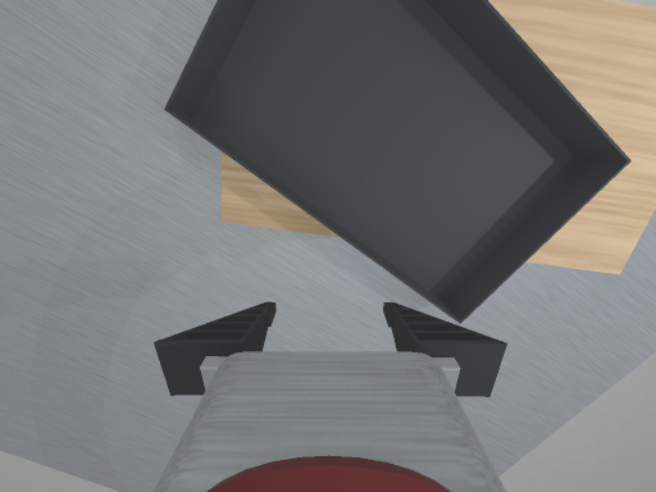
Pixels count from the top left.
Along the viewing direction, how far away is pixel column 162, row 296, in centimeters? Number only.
27.6

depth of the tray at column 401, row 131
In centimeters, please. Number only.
22.3

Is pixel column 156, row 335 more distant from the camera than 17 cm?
Yes

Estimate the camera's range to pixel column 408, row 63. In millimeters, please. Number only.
207

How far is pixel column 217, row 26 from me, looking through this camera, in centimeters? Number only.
17.3

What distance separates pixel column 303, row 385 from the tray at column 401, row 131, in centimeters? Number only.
22.2

